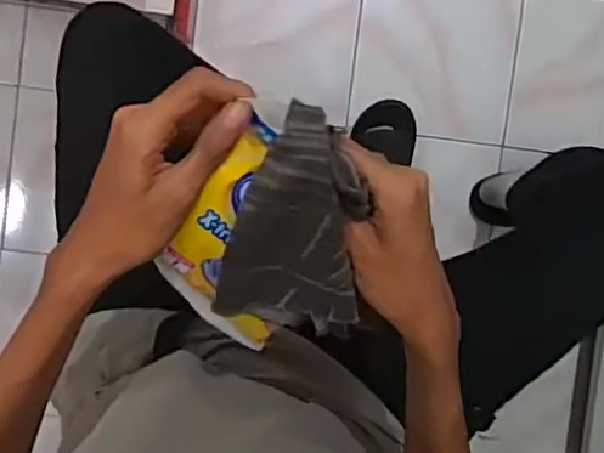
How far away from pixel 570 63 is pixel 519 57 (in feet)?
0.31

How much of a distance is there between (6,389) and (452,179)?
914mm

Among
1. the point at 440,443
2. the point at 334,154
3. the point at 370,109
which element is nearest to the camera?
the point at 334,154

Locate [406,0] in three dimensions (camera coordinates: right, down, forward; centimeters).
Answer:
(18.7, -40.4, 122.9)

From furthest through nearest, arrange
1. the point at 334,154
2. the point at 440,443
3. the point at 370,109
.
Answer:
the point at 370,109, the point at 440,443, the point at 334,154

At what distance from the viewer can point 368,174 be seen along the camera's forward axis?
1.421 feet

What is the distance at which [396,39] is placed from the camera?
1240 mm

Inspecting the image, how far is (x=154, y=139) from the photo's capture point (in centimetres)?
41.1

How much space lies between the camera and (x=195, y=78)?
0.40 meters

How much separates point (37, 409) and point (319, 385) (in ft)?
0.89

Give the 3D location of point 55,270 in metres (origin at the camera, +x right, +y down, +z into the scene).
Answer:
(-0.161, 0.029, 0.449)

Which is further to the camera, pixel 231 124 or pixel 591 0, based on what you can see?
pixel 591 0

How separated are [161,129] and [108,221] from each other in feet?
0.23

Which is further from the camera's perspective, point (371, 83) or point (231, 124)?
point (371, 83)

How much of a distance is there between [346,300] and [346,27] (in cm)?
88.8

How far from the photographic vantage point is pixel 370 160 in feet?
1.43

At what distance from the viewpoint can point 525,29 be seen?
1.24m

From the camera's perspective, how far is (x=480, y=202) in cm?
121.6

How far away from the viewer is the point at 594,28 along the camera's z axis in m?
1.25

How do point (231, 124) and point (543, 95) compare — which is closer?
point (231, 124)

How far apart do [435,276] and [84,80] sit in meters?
0.53

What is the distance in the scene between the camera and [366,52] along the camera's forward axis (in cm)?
125.1

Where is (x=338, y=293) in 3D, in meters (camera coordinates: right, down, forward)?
(0.024, 0.044, 0.453)
